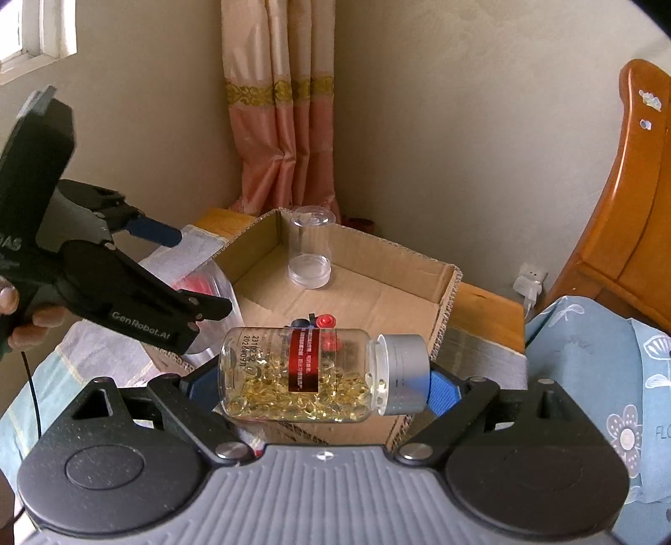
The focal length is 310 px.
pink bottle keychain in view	No.
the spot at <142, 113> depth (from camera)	47.9 cm.
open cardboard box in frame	Yes.
